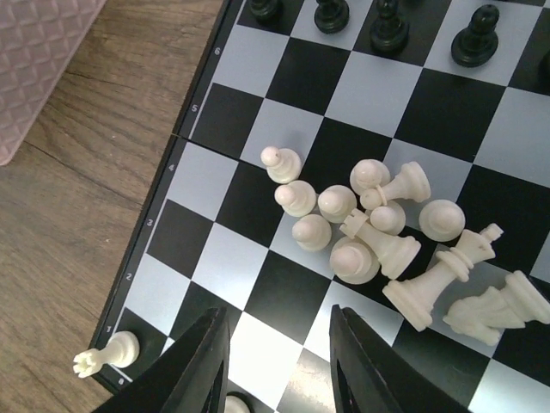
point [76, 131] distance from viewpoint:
22.7 centimetres
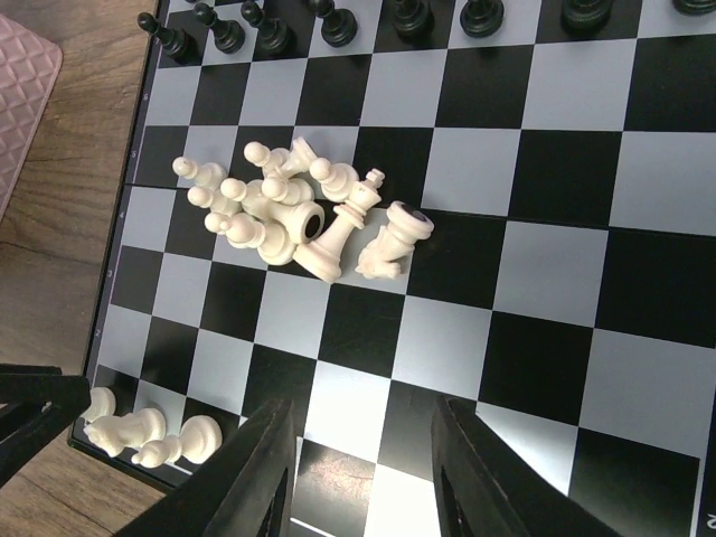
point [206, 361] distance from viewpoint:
19.7 centimetres
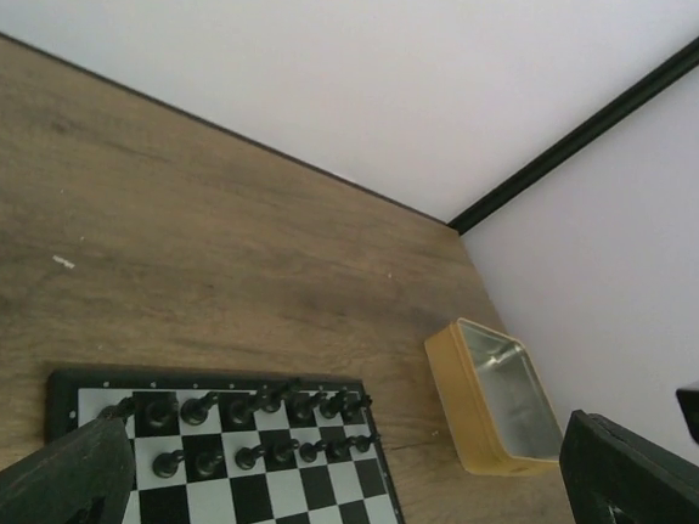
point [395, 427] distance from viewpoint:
50.4 centimetres
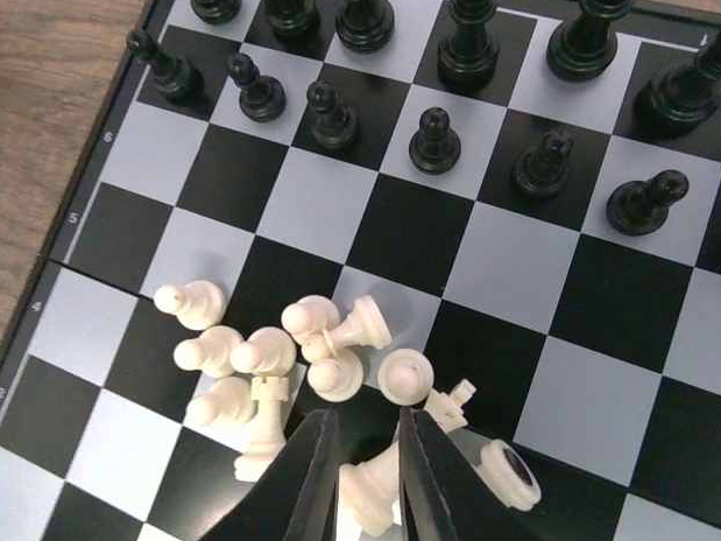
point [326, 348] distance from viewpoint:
12.5 centimetres
